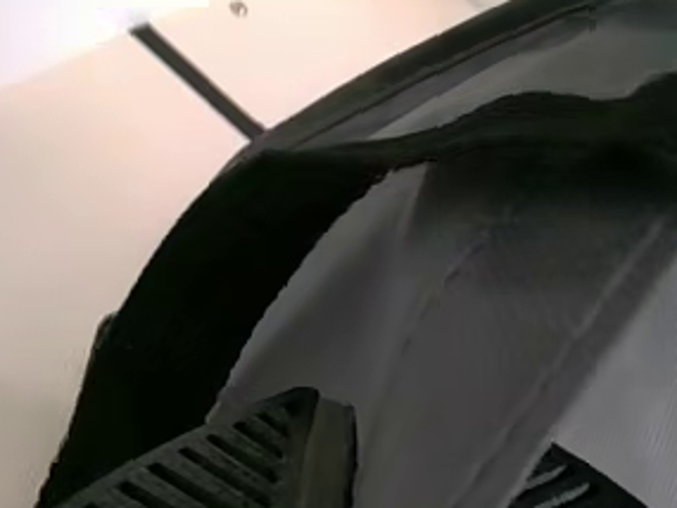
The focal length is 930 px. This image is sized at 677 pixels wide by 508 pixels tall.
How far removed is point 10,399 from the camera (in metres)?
0.528

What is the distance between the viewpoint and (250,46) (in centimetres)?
74.2

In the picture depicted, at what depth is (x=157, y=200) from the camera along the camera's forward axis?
63.3 centimetres

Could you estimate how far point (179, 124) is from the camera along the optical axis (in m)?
0.675

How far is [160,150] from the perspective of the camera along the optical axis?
0.657 m

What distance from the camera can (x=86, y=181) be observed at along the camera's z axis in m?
0.624

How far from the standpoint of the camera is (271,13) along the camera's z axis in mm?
771

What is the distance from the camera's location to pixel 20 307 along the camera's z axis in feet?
1.841
